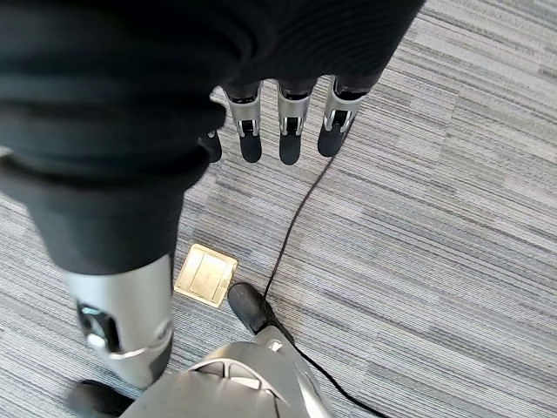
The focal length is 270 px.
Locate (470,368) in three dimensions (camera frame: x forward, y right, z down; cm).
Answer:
(61.0, 45.6, 32.5)

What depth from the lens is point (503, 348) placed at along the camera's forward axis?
0.618 metres

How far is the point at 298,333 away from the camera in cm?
60.1

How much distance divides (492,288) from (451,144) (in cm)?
34.7

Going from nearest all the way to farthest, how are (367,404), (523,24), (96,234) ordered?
(96,234) < (367,404) < (523,24)

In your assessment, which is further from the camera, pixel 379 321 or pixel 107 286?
pixel 379 321

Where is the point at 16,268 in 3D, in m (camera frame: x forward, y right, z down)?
(0.603, -0.545, 0.102)

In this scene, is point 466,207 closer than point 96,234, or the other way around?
point 96,234

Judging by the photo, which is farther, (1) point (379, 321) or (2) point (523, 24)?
(2) point (523, 24)

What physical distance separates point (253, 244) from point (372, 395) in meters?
0.414

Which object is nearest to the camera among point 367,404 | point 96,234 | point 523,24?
point 96,234

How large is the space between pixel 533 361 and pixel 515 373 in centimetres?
5.4

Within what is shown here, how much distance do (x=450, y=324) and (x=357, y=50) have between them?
2.349ft

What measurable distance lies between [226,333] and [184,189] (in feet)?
1.849

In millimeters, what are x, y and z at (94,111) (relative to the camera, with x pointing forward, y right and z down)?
(47, -29, -19)

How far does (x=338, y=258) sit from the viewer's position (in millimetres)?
621

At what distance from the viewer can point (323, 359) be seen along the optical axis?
595 millimetres

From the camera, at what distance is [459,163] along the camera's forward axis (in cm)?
65.8

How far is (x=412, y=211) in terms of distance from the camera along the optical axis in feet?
2.098

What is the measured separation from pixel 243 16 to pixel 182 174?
3.6cm

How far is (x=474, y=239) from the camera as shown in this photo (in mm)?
640

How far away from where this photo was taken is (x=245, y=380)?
0.212m

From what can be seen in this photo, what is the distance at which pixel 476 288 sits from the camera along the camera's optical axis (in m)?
0.629
